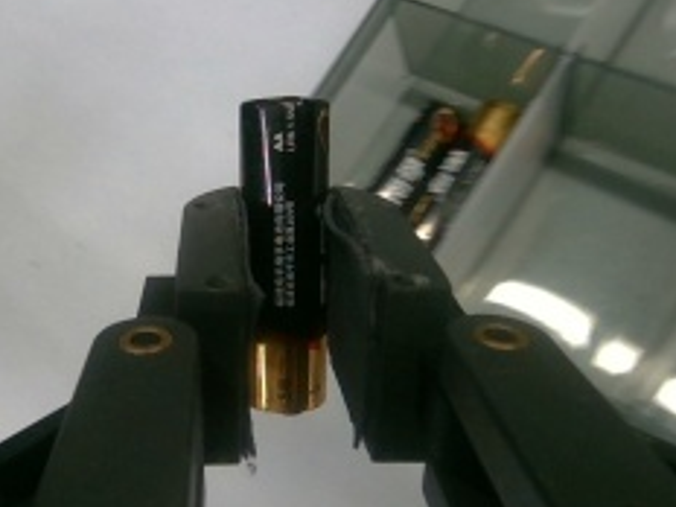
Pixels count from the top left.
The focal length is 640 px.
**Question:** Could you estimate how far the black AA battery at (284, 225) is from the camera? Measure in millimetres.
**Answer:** Depth: 89mm.

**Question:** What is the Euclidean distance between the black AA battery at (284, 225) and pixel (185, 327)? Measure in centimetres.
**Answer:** Roughly 2.5cm in a straight line.

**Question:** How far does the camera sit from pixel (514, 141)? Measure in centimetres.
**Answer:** Roughly 15.1cm.

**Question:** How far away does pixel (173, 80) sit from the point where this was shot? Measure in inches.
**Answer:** Estimated at 9.2in.

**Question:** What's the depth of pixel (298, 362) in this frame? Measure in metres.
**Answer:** Its depth is about 0.094m.

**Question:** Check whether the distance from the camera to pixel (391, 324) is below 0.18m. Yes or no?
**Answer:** yes

